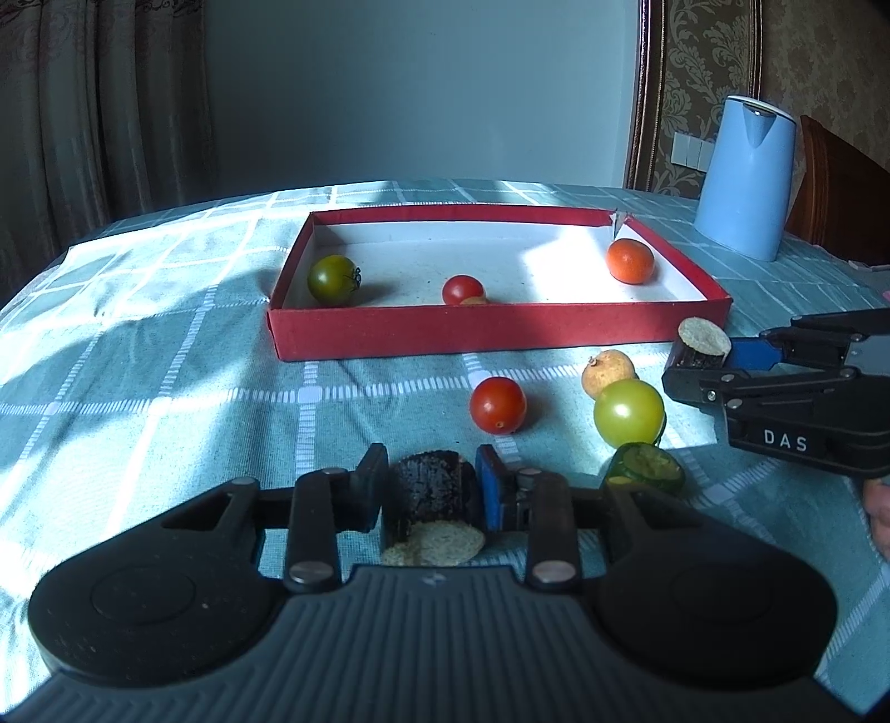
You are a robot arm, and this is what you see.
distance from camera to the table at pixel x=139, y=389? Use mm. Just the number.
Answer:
199
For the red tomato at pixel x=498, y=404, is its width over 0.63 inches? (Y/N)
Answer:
Y
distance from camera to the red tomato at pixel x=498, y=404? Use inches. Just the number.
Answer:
7.1
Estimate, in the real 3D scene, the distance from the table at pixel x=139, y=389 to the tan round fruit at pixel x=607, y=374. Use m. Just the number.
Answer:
0.259
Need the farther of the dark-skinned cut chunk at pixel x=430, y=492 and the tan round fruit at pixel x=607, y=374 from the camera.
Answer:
tan round fruit
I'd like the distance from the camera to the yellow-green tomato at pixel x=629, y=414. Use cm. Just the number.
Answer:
16.6
